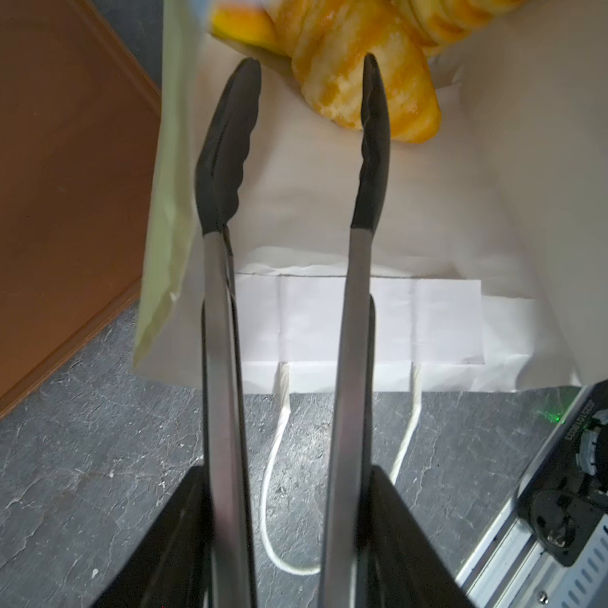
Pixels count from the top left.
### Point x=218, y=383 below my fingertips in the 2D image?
No.

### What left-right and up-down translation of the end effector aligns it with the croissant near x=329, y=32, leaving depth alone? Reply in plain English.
0.029 metres to the right and 0.125 metres up to line up with the croissant near x=329, y=32.

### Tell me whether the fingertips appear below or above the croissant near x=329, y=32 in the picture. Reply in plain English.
The fingertips appear below the croissant near x=329, y=32 in the picture.

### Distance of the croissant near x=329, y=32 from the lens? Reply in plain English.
Maybe 0.195 metres.

